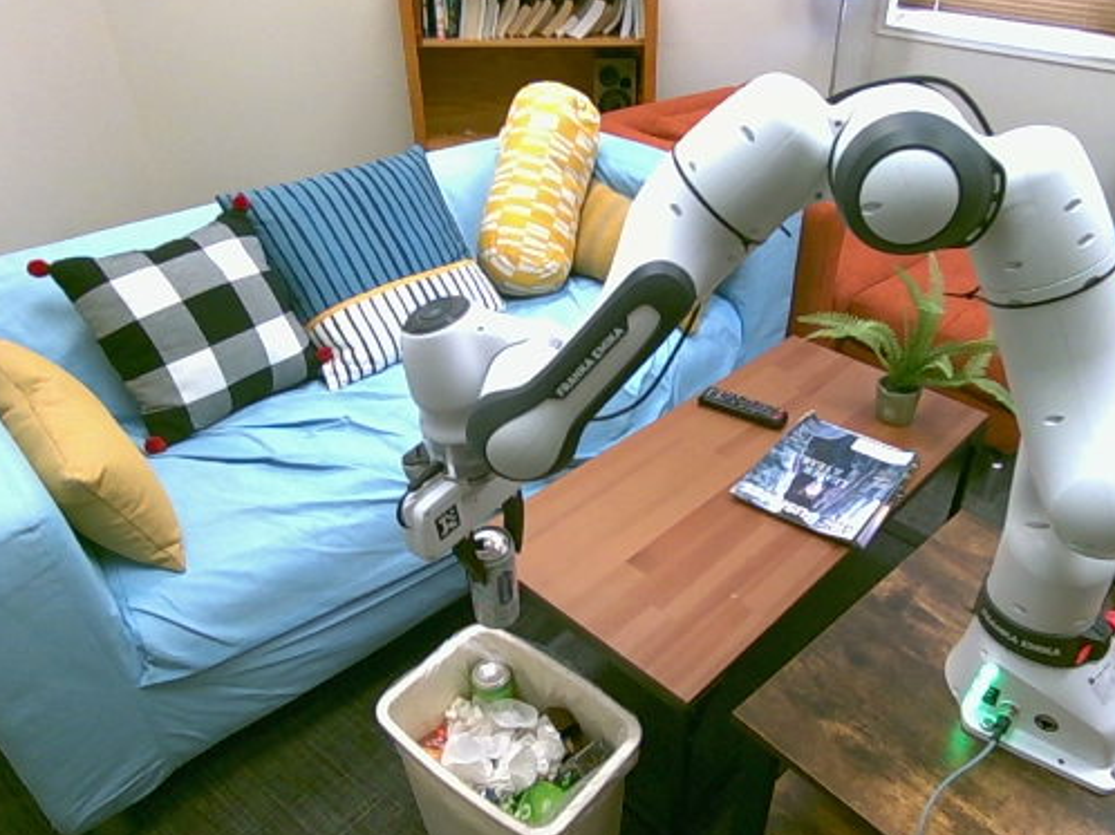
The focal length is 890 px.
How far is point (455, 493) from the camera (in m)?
0.93
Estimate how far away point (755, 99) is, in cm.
69.9
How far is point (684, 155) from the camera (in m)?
0.73
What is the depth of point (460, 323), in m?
0.83
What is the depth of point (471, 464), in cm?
90.9
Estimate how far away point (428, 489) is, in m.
0.91
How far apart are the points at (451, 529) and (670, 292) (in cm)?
37.6
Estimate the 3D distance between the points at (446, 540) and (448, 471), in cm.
7.8
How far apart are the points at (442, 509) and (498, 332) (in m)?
0.20
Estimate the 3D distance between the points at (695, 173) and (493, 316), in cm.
24.8
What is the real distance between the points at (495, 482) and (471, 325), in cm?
21.0
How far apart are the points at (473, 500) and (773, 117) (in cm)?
49.9
